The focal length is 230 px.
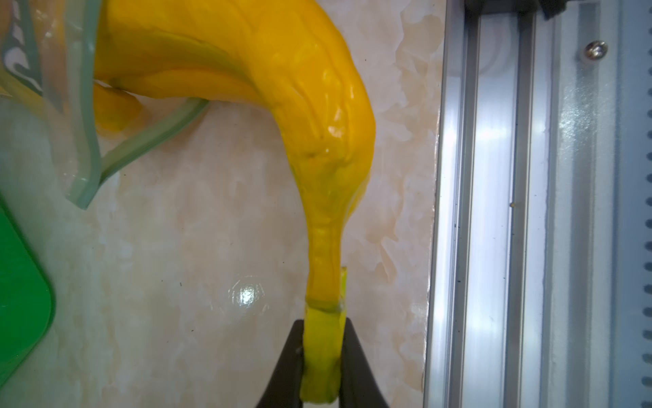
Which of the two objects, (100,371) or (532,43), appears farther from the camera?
(100,371)

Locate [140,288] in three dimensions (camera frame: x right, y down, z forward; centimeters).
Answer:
(-14.7, 6.6, 18.3)

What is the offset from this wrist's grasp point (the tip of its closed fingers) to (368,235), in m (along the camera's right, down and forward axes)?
(0.030, -0.028, 0.056)

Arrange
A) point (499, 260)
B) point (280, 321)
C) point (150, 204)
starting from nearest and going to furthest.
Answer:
point (499, 260) → point (280, 321) → point (150, 204)

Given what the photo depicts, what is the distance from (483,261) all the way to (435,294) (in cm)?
3.4

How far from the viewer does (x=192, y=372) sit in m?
0.170

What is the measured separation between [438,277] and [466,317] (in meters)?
0.026

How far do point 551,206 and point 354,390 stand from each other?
0.495ft

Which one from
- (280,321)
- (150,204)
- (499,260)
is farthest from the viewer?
(150,204)

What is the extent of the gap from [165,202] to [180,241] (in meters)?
0.033

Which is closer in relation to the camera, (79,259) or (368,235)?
(368,235)

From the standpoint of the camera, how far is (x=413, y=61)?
15.2cm

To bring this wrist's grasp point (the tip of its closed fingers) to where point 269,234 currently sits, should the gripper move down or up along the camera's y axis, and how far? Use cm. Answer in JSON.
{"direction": "up", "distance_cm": 2.7}

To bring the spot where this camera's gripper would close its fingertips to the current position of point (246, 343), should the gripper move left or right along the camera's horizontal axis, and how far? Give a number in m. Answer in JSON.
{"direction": "left", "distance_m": 0.054}

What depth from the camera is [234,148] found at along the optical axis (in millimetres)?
173

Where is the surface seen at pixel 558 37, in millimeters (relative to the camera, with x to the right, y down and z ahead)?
(141, -91, 136)

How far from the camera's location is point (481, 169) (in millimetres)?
141

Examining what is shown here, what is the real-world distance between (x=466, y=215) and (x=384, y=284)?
0.213 ft

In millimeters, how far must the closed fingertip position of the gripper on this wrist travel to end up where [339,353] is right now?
24

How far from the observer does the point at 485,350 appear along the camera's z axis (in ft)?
0.445

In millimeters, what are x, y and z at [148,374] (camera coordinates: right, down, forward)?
(-136, 128, 178)

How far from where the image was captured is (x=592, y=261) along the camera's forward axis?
127mm

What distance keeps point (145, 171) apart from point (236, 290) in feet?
0.395

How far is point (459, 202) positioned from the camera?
14.2 centimetres

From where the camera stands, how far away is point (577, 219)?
130mm

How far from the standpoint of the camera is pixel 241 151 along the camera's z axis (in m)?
0.172
